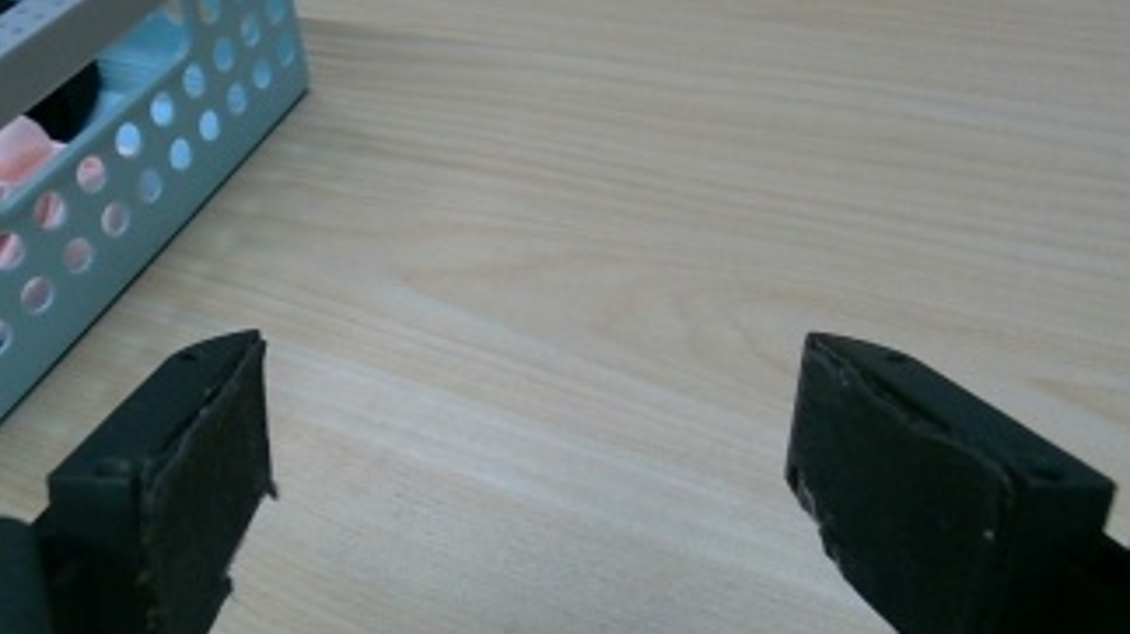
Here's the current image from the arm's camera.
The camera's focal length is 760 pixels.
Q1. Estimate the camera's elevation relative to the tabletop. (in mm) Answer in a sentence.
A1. The camera is at 152 mm.

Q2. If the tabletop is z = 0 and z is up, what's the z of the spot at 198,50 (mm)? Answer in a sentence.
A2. It's 45 mm up.

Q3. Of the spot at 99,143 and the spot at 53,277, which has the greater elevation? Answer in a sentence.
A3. The spot at 99,143 is higher.

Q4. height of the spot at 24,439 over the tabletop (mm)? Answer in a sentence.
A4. Its height is 0 mm.

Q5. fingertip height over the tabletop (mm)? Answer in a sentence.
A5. The tips are 62 mm up.

